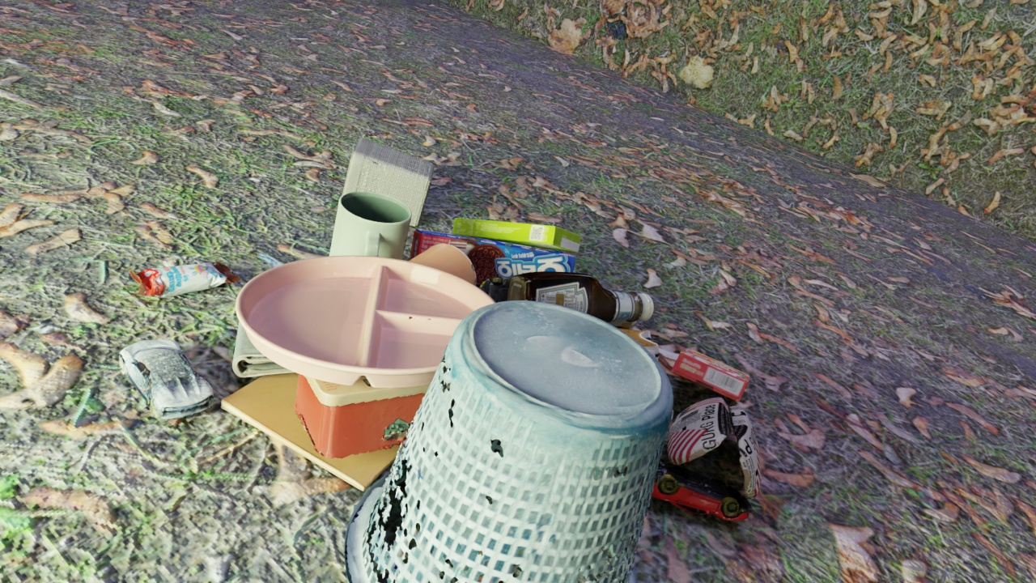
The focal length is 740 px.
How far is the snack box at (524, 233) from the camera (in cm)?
101.1
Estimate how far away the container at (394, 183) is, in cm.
106.6
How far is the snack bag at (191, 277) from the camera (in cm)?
76.8
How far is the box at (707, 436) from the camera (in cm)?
72.3
